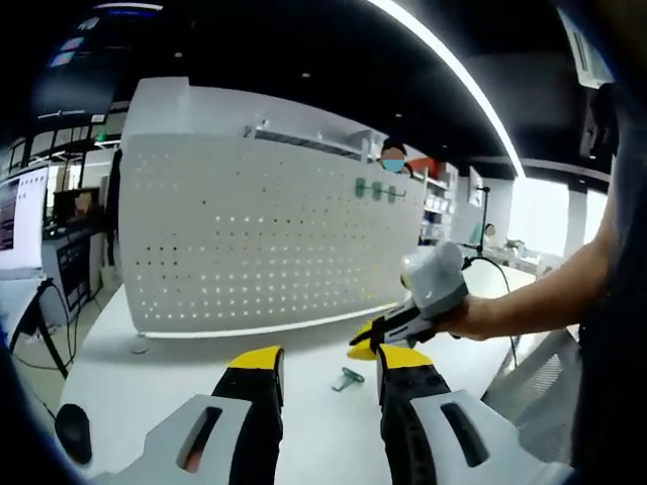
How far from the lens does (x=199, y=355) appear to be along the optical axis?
0.30m

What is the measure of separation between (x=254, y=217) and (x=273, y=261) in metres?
0.09

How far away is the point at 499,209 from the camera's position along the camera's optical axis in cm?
376.0

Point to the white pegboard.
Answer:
(253, 243)

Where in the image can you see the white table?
[152,374]

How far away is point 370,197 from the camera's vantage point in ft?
1.55

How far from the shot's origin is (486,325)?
189mm

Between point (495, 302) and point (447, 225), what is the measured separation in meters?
4.89

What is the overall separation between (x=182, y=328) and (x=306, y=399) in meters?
0.27

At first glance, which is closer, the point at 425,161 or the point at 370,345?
the point at 370,345

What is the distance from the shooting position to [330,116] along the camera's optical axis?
2.92 meters

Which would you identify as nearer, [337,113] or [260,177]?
[260,177]

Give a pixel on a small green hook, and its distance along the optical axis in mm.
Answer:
(348, 379), 304 mm

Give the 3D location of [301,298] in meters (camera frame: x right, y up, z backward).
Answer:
(-0.052, -0.107, -0.442)

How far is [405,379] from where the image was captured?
0.07 m

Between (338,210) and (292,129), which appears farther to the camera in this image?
(292,129)

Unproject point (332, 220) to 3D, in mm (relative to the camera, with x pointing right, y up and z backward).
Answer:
(11, 54, -435)

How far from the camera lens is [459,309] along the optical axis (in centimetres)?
20.9

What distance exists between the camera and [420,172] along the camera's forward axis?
13.601 ft

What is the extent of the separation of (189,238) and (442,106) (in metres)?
3.50
